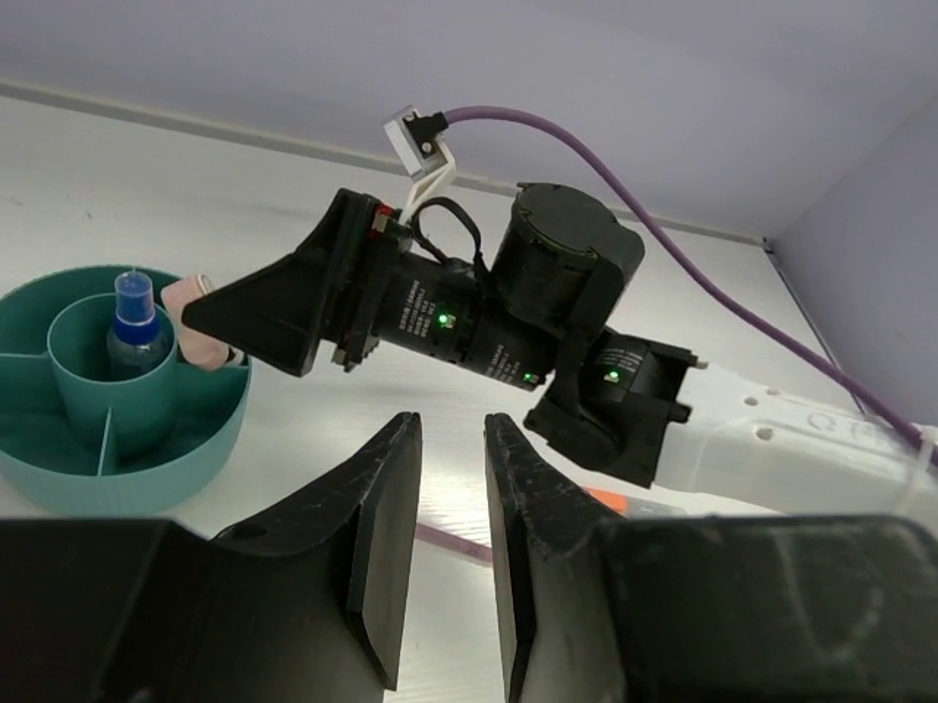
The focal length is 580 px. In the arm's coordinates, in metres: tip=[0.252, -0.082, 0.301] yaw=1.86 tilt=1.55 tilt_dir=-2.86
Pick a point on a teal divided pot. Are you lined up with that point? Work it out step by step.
Teal divided pot: at (56, 454)
Where the gripper would land, going straight down: (296, 645)
Error right in the image ≈ -0.166 m
Error up in the image ≈ 0.089 m
Image right, in the arm's axes = (cos(yaw), sin(yaw)) = (cos(1.86), sin(1.86)) = (-0.285, 0.958)
Image up, in the arm's axes = (-sin(yaw), cos(yaw)) = (-0.958, -0.285)
Move = error right × image right + error up × image up = -0.166 × (-0.285, 0.958) + 0.089 × (-0.958, -0.285) = (-0.038, -0.184) m
Target = tip + move = (0.252, -0.082) + (-0.038, -0.184) = (0.214, -0.266) m
Distance to move = √((-0.038)² + (-0.184)²) = 0.188 m
Lined up (within 0.02 m)? 0.188 ≥ 0.02, so no
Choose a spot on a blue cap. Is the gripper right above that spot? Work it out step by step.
Blue cap: at (135, 314)
Where the gripper would land, going straight down: (296, 645)
Error right in the image ≈ -0.124 m
Error up in the image ≈ 0.123 m
Image right, in the arm's axes = (cos(yaw), sin(yaw)) = (cos(1.86), sin(1.86)) = (-0.285, 0.958)
Image up, in the arm's axes = (-sin(yaw), cos(yaw)) = (-0.958, -0.285)
Move = error right × image right + error up × image up = -0.124 × (-0.285, 0.958) + 0.123 × (-0.958, -0.285) = (-0.082, -0.154) m
Target = tip + move = (0.252, -0.082) + (-0.082, -0.154) = (0.170, -0.236) m
Distance to move = √((-0.082)² + (-0.154)²) = 0.174 m
Lined up (within 0.02 m)? 0.174 ≥ 0.02, so no
